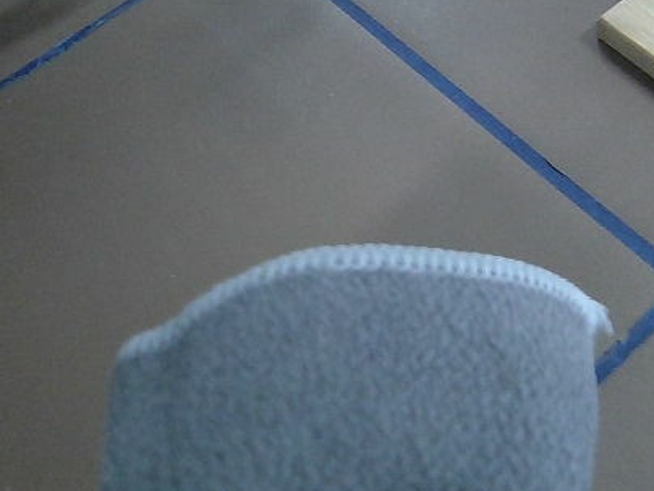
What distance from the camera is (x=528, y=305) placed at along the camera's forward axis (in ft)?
0.43

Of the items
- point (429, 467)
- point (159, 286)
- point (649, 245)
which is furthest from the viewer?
point (159, 286)

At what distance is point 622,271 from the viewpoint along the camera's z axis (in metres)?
0.38

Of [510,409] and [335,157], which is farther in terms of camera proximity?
[335,157]

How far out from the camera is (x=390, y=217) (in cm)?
41.7

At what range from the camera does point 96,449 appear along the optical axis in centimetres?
39.2

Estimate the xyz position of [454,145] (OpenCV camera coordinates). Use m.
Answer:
(0.074, -0.059, 0.430)

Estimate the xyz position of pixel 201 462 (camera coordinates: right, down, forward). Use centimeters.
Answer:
(-2.0, 3.4, 12.5)

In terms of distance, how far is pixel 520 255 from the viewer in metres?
0.39

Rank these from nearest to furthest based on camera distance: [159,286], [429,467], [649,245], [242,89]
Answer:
[429,467] < [649,245] < [159,286] < [242,89]

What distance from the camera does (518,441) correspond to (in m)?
0.12

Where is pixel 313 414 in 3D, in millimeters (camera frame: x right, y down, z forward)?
(-2, 28, 126)

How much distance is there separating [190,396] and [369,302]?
1.32 inches

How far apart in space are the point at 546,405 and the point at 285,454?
0.143ft

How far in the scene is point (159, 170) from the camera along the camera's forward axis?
0.46m

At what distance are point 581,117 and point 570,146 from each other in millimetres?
22

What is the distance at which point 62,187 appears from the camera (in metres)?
0.47

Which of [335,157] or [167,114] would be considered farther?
[167,114]

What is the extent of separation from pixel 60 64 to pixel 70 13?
0.05 metres

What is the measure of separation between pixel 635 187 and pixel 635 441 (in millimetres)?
137

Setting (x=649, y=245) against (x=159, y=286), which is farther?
(x=159, y=286)

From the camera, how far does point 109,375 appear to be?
1.339ft

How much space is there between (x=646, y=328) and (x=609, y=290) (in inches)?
1.01
